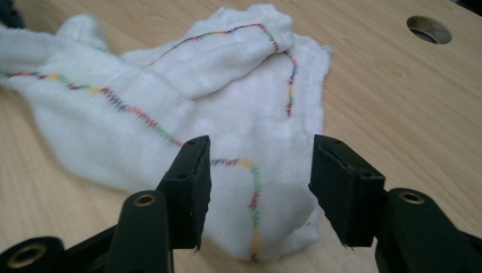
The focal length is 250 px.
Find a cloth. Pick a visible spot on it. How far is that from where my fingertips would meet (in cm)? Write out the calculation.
Where the fingertips would meet: pixel (260, 150), depth ~ 11.2 cm
Cloth: pixel (226, 84), depth ~ 19.2 cm
Ahead = object depth - fingertip depth = 19.2 - 11.2 = 8.0 cm
Right of the fingertips ~ -1.9 cm
Down from the fingertips ~ -4.6 cm
Straight-line distance = sqrt(ahead**2 + right**2 + down**2) = sqrt(8.0**2 + (-1.9)**2 + (-4.6)**2) = 9.4 cm
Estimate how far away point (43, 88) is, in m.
0.15
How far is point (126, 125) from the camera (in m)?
0.13
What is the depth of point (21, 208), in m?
0.14
